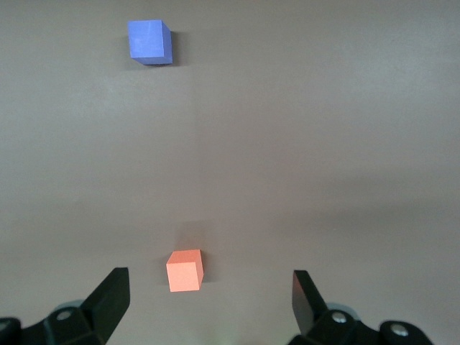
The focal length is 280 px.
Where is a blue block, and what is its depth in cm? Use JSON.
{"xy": [151, 48], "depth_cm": 47.8}
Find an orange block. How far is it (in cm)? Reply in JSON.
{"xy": [184, 265], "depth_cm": 55.3}
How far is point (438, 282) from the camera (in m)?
0.61
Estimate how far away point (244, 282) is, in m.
0.63
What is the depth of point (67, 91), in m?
0.56
